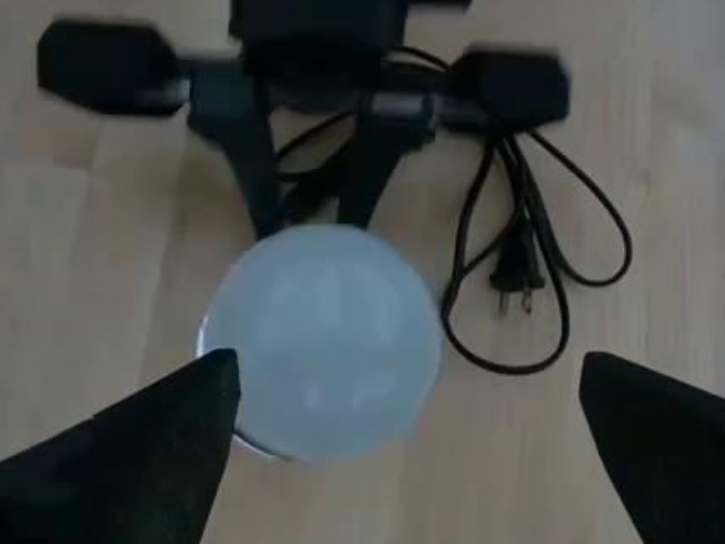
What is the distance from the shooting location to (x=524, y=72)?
0.213 metres

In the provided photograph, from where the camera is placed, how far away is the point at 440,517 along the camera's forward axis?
0.279 meters

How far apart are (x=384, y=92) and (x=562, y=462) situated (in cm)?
21.2

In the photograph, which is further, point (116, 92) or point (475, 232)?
point (475, 232)

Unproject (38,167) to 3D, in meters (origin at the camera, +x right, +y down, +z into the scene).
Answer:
(-0.158, -0.051, 0.267)

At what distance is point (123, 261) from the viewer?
10.48 inches

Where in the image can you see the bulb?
[326, 343]

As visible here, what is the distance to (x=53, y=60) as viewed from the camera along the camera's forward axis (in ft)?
0.628

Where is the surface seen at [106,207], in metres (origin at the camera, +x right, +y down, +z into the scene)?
(-0.125, -0.032, 0.269)

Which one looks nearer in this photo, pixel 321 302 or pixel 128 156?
pixel 321 302

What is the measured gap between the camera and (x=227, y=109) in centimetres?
20.0

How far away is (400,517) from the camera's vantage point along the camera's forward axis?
275 mm

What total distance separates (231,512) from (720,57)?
389 millimetres

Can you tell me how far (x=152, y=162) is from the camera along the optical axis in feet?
0.909

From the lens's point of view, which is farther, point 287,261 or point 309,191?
point 309,191

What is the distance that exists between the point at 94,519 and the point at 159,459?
14 millimetres

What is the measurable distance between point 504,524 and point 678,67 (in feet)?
0.942

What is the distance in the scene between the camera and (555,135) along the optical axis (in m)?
0.317
